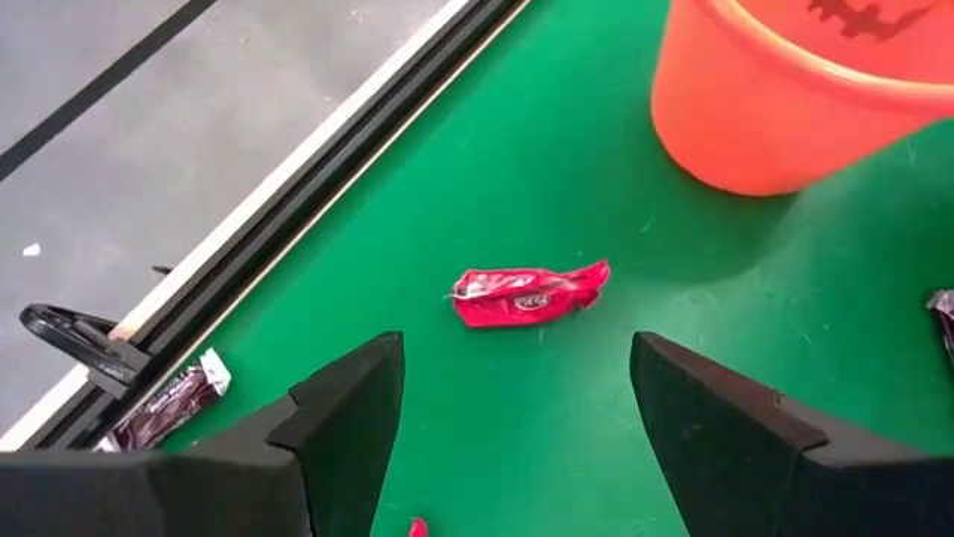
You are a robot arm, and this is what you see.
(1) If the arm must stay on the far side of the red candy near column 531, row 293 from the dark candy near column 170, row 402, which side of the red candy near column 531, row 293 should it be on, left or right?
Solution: right
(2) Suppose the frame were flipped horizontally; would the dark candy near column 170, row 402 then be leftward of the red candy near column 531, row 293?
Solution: no
